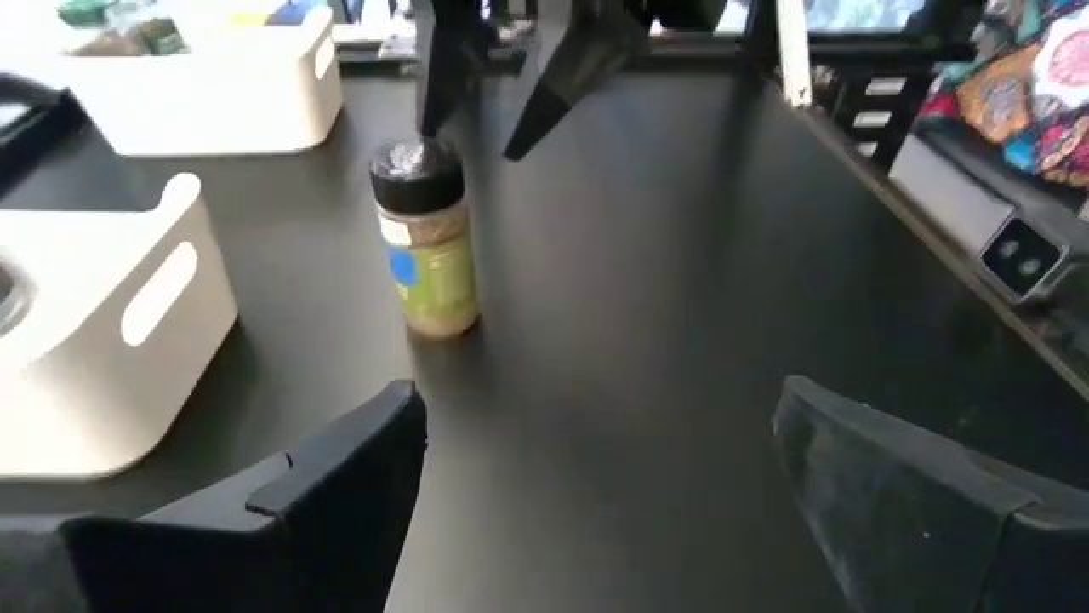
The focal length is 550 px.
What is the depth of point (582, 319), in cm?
33.7
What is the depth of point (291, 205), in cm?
42.7
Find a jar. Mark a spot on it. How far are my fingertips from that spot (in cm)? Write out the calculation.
Where the fingertips would meet: at (601, 408), depth ≈ 11.0 cm
Jar: at (426, 239), depth ≈ 26.9 cm
Forward = object depth - fingertip depth = 26.9 - 11.0 = 15.9 cm
Right of the fingertips ≈ -7.1 cm
Down from the fingertips ≈ -5.4 cm
Total distance = √(forward² + right² + down²) = √(15.9² + (-7.1)² + (-5.4)²) = 18.2 cm
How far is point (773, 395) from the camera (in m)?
0.29
